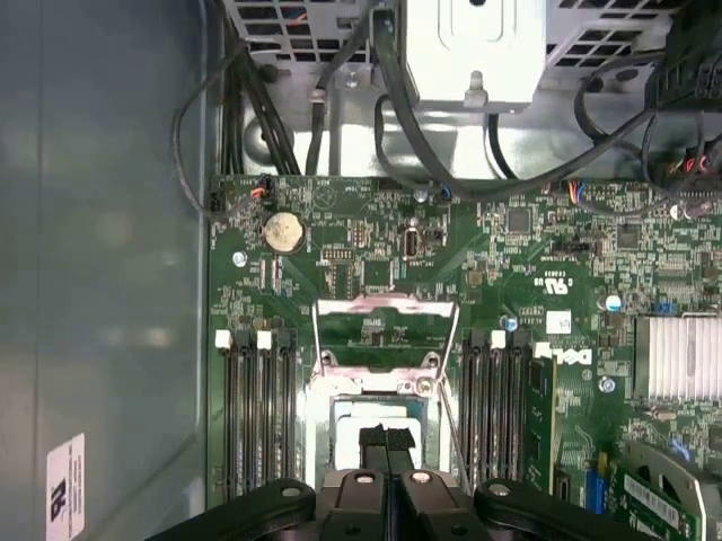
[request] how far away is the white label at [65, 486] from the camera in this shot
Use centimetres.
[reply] 13.0 cm.
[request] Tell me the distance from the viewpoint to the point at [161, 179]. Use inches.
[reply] 7.4 in.
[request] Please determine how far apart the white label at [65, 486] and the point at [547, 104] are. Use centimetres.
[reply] 27.9 cm.
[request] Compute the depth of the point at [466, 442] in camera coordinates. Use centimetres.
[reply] 23.8 cm.
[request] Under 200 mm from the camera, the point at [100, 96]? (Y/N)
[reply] Y.
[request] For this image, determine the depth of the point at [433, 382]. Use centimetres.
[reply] 23.5 cm.
